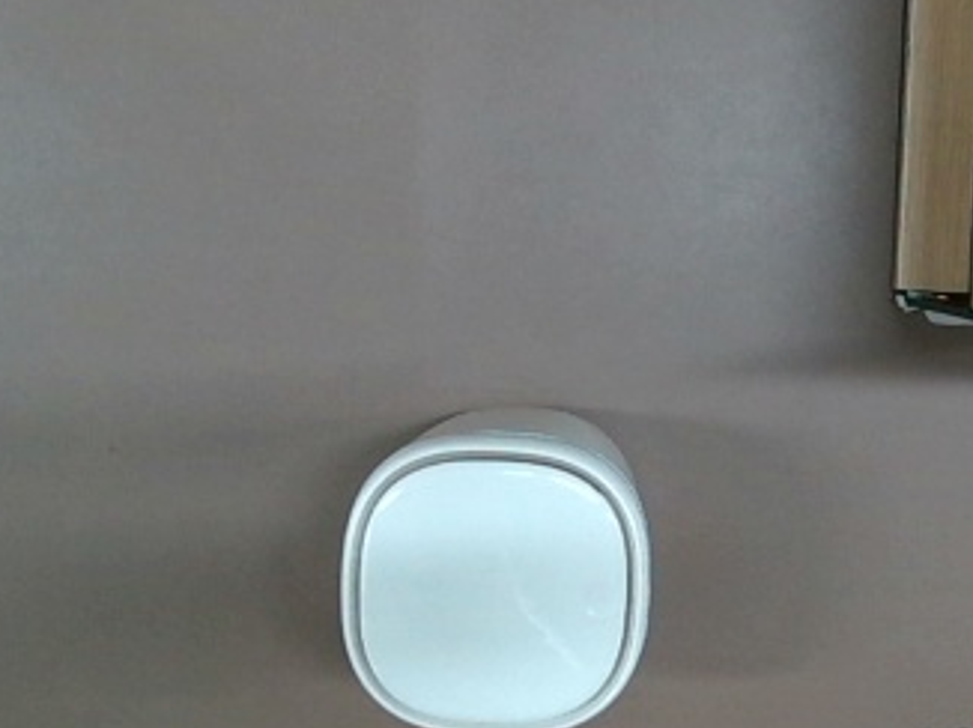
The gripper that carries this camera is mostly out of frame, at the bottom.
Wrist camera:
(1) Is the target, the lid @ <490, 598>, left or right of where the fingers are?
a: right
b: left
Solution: b: left
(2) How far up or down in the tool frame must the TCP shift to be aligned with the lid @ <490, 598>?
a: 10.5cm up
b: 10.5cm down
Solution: b: 10.5cm down
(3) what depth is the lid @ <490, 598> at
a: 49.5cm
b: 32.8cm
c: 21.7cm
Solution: a: 49.5cm
